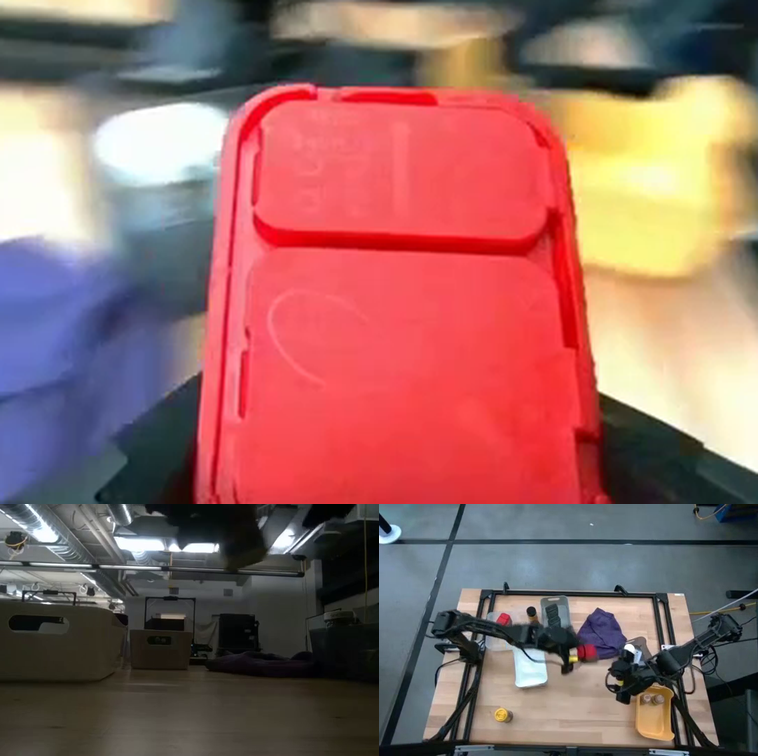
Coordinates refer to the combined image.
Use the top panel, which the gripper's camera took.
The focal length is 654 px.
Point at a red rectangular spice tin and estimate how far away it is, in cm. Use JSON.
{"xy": [399, 339], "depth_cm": 7.6}
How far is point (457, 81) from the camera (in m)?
0.450
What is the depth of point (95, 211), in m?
0.425
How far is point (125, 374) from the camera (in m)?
0.325
